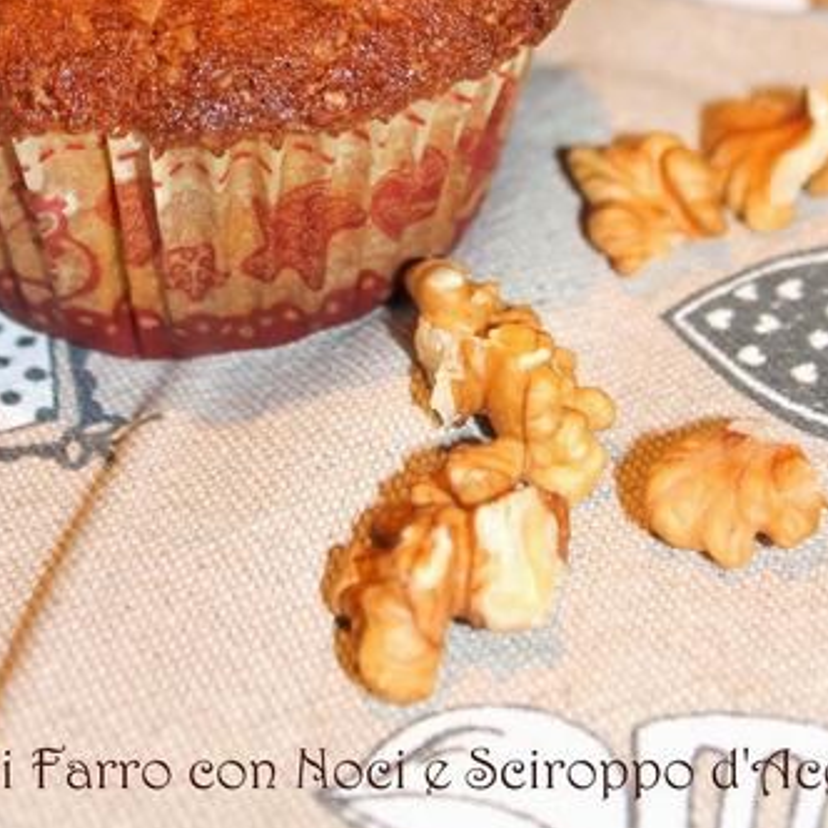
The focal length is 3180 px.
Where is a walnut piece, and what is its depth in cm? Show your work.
Pixel: (447, 567)
Opposite edges: (355, 657), (532, 485)
Size in pixels = √((532 - 355)² + (657 - 485)²) = 247 px
Real size ≈ 2.4 cm
Distance = focal length × real size / size in pixels = 3180 × 2.4 / 247 = 30.9 cm
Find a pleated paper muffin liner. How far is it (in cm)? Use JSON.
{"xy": [205, 220], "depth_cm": 33.2}
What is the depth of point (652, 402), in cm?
33.6
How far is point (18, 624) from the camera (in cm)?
31.4
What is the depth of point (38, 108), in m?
0.316
